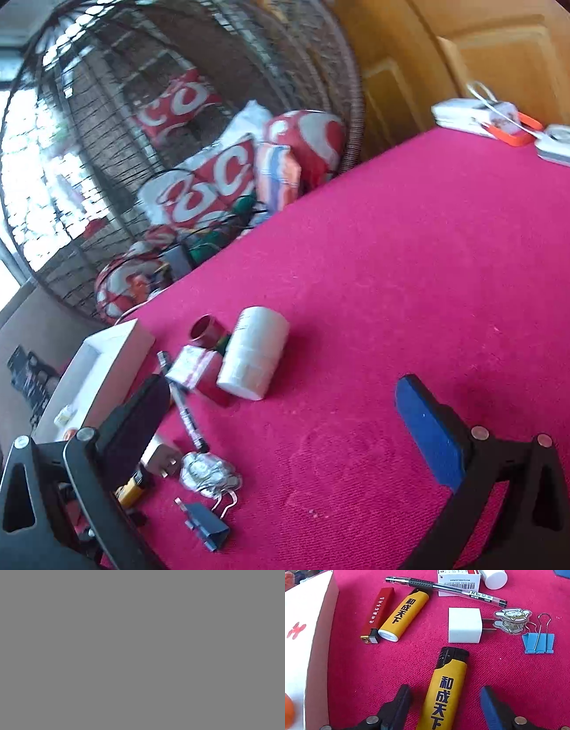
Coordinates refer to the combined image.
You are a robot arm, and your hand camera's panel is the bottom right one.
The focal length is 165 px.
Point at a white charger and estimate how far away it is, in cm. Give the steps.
Location: (464, 629)
Endpoints: (465, 643), (465, 607)
Apparent span = 643 - 607 = 36 px
Physical span ≈ 3.1 cm
Distance = focal length × physical span / apparent span = 165 × 3.1 / 36 = 14.2 cm
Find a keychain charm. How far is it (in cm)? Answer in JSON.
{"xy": [512, 617], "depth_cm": 15.0}
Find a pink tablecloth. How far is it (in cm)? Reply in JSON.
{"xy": [540, 702], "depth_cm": 11.7}
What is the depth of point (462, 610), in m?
0.141
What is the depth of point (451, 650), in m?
0.132
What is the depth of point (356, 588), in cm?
21.1
